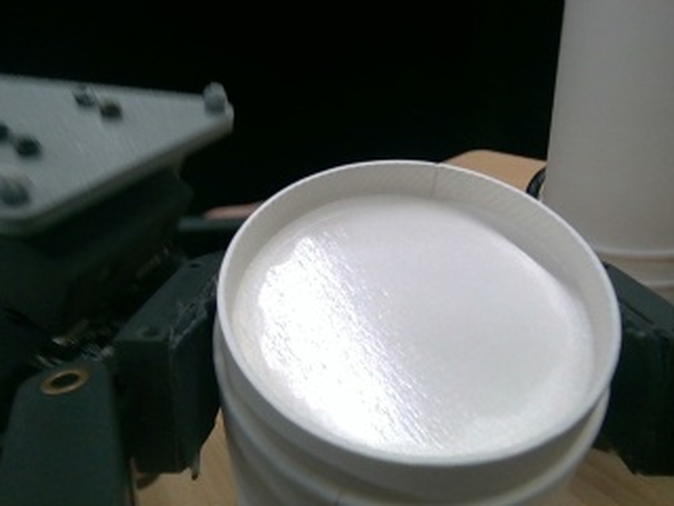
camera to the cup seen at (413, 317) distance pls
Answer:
Approximately 7.7 centimetres.
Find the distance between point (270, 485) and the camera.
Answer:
Approximately 6.7 centimetres.
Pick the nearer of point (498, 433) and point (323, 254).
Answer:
Point (498, 433).
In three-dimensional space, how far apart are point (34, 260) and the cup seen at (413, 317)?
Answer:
Approximately 7.2 centimetres.
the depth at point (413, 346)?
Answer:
Approximately 7.3 centimetres.
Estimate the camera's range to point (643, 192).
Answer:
Approximately 17.3 centimetres.
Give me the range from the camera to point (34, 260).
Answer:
Approximately 8.9 centimetres.
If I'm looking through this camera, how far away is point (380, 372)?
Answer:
Approximately 7.0 centimetres.
